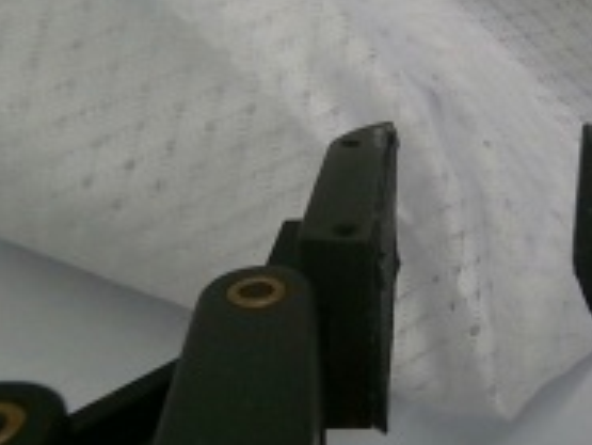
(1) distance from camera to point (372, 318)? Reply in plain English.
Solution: 80 millimetres.
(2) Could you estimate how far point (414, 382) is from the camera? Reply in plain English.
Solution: Estimated at 156 millimetres.
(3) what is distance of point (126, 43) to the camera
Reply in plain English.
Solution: Roughly 158 millimetres from the viewpoint.
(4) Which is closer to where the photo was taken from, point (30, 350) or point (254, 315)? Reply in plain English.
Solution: Point (254, 315), I think.
